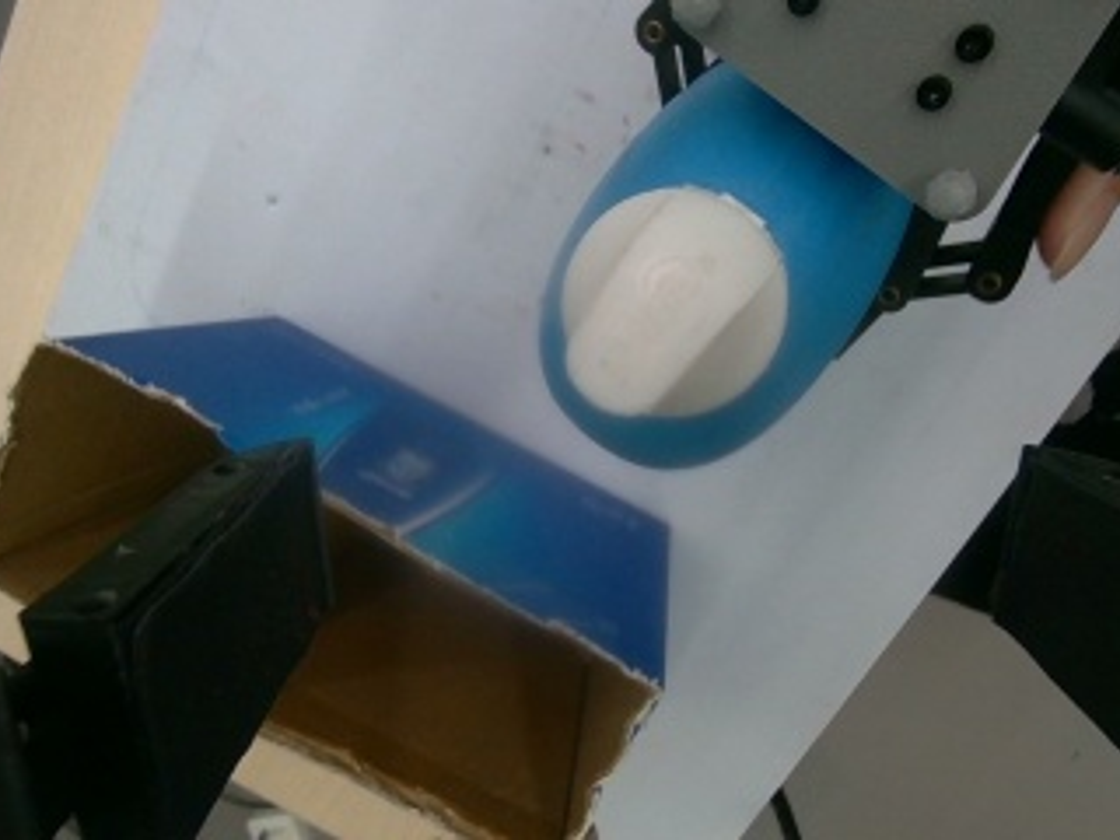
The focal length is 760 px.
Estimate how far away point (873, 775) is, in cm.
124.4
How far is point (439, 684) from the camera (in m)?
0.366
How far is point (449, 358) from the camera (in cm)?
41.3
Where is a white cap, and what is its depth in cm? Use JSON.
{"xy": [677, 274], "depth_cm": 10.2}
